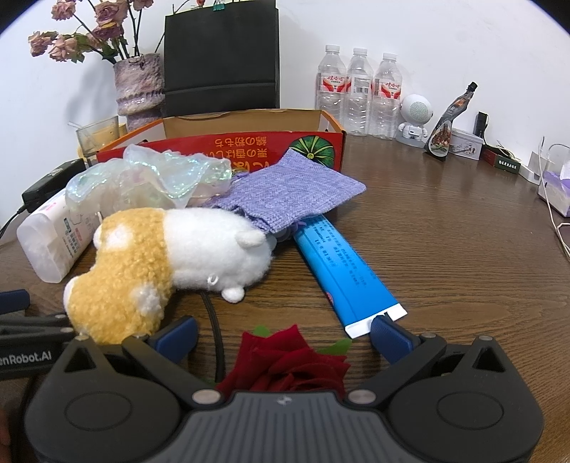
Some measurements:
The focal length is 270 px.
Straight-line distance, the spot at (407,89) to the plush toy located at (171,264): 27 inches.
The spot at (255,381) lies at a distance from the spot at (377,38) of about 28 inches.
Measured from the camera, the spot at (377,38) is 17 inches away.
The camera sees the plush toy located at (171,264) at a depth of 6 inches.
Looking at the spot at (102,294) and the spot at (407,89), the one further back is the spot at (407,89).
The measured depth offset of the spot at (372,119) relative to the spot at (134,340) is 19 inches.
